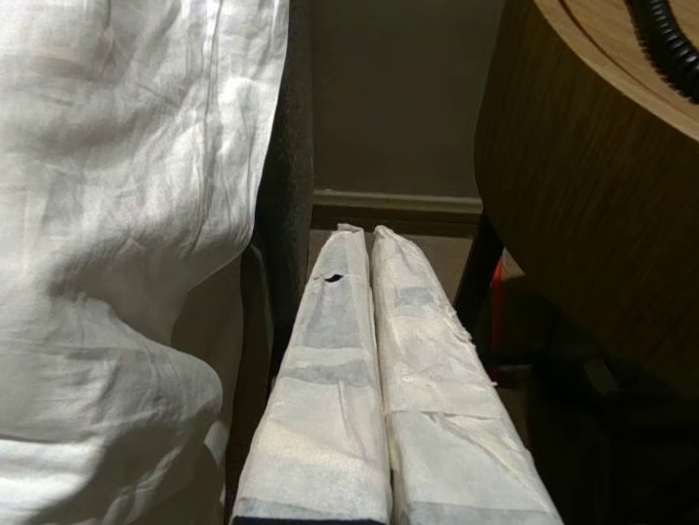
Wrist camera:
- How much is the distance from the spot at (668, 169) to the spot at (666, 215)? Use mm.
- Roughly 25 mm.
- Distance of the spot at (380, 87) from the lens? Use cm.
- 80.2 cm or so.
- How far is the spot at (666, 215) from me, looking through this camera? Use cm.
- Looks like 31.3 cm.
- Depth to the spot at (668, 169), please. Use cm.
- About 29.8 cm from the camera.
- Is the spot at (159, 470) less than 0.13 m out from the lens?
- no
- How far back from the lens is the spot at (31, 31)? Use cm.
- Depth: 22.3 cm.
